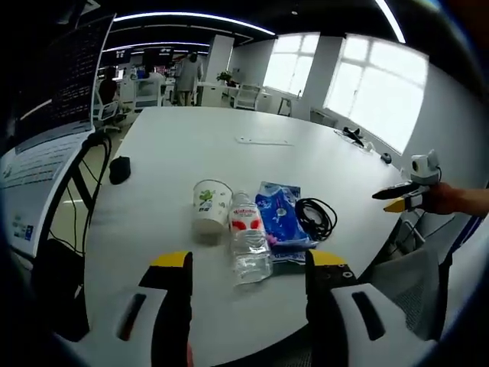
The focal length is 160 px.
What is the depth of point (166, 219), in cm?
26.3
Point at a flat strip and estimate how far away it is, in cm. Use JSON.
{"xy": [263, 141], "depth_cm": 67.4}
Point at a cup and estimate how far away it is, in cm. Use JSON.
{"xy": [212, 206], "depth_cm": 24.2}
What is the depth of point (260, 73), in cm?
426.2
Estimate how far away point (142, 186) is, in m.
0.307
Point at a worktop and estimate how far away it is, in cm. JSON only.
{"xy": [228, 153], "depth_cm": 51.5}
